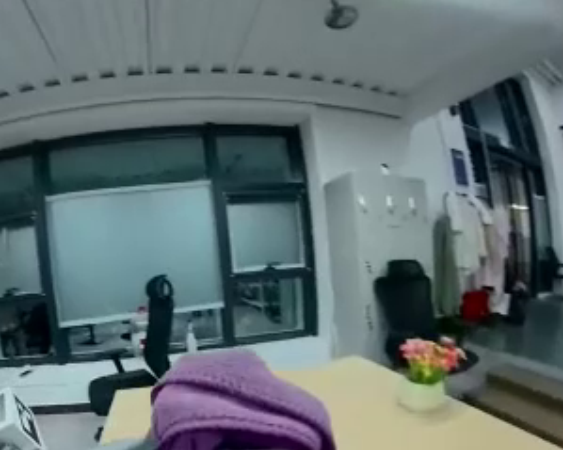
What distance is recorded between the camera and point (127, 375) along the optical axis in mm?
1367

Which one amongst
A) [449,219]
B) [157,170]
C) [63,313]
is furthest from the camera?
[449,219]

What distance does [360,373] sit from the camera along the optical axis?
968mm

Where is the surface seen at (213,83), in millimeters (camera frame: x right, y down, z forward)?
(-513, -1225, 2419)

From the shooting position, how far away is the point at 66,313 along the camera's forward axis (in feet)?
6.332

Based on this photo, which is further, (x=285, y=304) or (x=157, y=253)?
(x=285, y=304)

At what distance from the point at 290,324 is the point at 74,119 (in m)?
2.762

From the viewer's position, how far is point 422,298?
2.187m

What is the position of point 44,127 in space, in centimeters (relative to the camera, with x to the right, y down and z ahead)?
(-189.3, -97.4, 193.4)

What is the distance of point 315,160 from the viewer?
2832 mm

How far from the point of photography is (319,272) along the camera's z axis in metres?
2.804

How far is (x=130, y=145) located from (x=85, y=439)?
251.4 cm

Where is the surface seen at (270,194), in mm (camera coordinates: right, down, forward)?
(-104, -290, 2869)

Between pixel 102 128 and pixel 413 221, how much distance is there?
9.200ft

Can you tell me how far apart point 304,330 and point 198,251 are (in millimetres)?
1343

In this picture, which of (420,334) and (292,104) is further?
(292,104)

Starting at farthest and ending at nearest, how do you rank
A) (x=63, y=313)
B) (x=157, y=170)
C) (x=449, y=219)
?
(x=449, y=219), (x=157, y=170), (x=63, y=313)

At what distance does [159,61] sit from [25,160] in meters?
1.516

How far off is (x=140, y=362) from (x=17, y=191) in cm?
197.2

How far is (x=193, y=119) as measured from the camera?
2596 millimetres

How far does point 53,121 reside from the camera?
6.310 feet

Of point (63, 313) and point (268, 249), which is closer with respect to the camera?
point (63, 313)

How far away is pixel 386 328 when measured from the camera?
2.248 m
